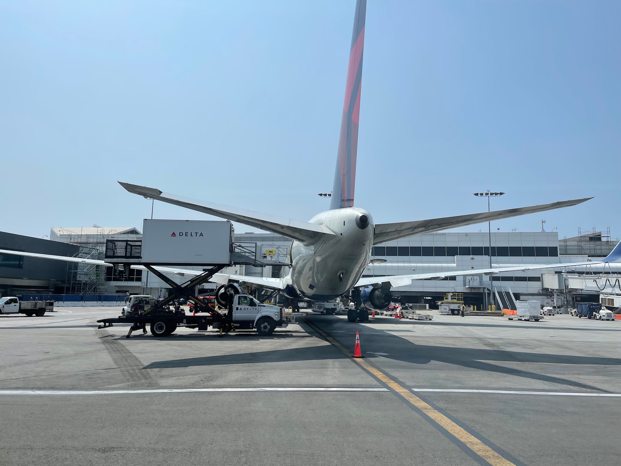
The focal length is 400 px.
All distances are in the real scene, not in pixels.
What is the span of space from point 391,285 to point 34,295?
48542 mm

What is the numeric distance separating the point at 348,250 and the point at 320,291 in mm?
5403

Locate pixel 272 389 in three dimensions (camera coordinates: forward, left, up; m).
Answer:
(9.28, 0.88, -3.66)

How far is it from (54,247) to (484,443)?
74490 mm

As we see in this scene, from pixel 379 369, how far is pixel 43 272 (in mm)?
68446

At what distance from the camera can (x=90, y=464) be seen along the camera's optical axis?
501 cm

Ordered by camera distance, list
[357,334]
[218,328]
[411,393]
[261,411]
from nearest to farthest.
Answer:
[261,411]
[411,393]
[357,334]
[218,328]

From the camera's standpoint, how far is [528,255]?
214ft

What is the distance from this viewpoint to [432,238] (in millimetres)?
67500

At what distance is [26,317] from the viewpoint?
116 feet

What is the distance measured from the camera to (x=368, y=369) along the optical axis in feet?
39.1

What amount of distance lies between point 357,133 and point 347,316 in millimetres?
24876

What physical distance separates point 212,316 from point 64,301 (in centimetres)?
5201

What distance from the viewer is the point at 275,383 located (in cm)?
997

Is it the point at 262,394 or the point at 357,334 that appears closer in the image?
the point at 262,394

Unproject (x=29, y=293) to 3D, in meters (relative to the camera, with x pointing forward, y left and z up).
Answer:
(62.66, 44.41, -9.55)

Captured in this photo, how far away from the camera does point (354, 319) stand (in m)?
32.2

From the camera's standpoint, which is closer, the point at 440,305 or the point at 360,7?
the point at 360,7

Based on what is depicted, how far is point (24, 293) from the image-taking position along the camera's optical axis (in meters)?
61.5

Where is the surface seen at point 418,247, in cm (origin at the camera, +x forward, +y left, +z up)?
(6806, -1853, -253)

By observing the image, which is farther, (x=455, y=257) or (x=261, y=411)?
(x=455, y=257)

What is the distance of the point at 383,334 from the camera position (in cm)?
2239

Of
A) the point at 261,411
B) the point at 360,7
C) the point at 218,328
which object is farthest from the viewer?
the point at 218,328
